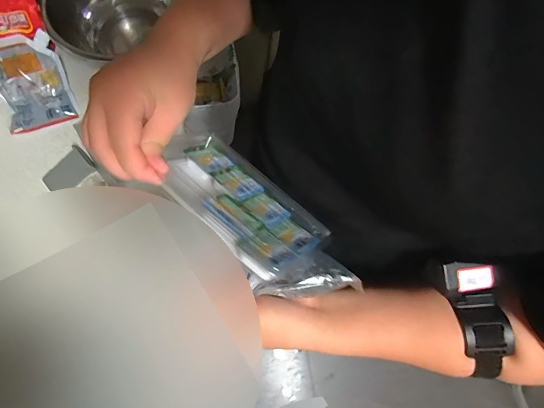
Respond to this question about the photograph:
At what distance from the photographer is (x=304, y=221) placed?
1.067 ft

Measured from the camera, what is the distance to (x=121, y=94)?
0.715 ft

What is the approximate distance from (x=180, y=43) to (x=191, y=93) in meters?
0.037

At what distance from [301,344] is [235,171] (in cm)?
17.1

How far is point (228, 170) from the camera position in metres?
0.324

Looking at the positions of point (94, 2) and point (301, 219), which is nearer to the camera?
point (301, 219)

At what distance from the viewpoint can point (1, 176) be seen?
59.9cm

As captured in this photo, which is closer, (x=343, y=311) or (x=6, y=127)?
(x=343, y=311)

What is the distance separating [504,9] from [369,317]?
9.44 inches

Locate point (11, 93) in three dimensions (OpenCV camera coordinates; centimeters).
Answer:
(-50.2, -21.3, 60.1)

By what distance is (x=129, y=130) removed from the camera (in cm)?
22.2

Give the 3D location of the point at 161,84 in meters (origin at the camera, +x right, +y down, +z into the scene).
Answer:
(-0.080, -0.085, 0.234)

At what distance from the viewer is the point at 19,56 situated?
0.580 metres

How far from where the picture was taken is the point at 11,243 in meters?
0.543

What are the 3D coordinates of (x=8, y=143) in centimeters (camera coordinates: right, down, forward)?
(-52.0, -12.0, 61.6)

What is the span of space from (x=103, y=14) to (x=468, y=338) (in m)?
0.816

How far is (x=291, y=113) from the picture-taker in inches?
12.73

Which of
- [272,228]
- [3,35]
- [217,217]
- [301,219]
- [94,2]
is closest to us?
[217,217]

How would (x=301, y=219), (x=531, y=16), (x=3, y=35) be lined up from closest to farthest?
(x=531, y=16) < (x=301, y=219) < (x=3, y=35)

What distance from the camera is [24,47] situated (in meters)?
0.574

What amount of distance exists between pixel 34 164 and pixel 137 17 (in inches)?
15.11

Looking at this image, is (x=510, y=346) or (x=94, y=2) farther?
(x=94, y=2)

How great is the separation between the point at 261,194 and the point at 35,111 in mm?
564
